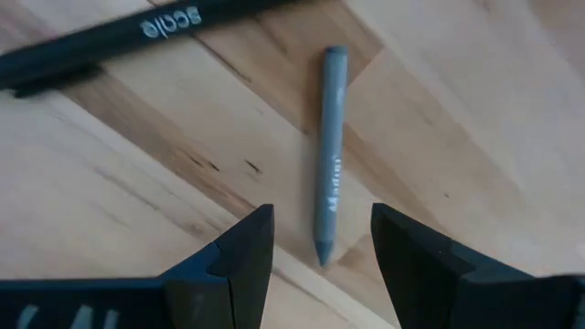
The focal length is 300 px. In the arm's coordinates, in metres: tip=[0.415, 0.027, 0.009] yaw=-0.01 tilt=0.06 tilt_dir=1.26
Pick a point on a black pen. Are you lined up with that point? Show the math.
Black pen: pixel (137, 35)
Where the gripper would land: (324, 203)
Error right in the picture ≈ -0.062 m
Error up in the picture ≈ 0.061 m
Picture right, in the arm's axes = (cos(yaw), sin(yaw)) = (cos(-0.01), sin(-0.01)) = (1.000, -0.010)
Picture up, in the arm's axes = (-sin(yaw), cos(yaw)) = (0.010, 1.000)
Move = error right × picture right + error up × picture up = -0.062 × (1.000, -0.010) + 0.061 × (0.010, 1.000) = (-0.061, 0.062) m
Goal = tip + move = (0.415, 0.027) + (-0.061, 0.062) = (0.354, 0.089) m
Length of the move = √((-0.061)² + 0.062²) = 0.087 m
Lined up (within 0.02 m)? 0.087 ≥ 0.02, so no
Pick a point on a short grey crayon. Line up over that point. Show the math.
Short grey crayon: pixel (327, 155)
Where the gripper would land: (324, 203)
Error right in the picture ≈ 0.001 m
Error up in the picture ≈ 0.020 m
Picture right, in the arm's axes = (cos(yaw), sin(yaw)) = (cos(-0.01), sin(-0.01)) = (1.000, -0.010)
Picture up, in the arm's axes = (-sin(yaw), cos(yaw)) = (0.010, 1.000)
Move = error right × picture right + error up × picture up = 0.001 × (1.000, -0.010) + 0.020 × (0.010, 1.000) = (0.001, 0.020) m
Goal = tip + move = (0.415, 0.027) + (0.001, 0.020) = (0.416, 0.047) m
Length of the move = √(0.001² + 0.020²) = 0.02002 m
Lined up to begin with (within 0.02 m)? 0.02002 ≥ 0.02, so no
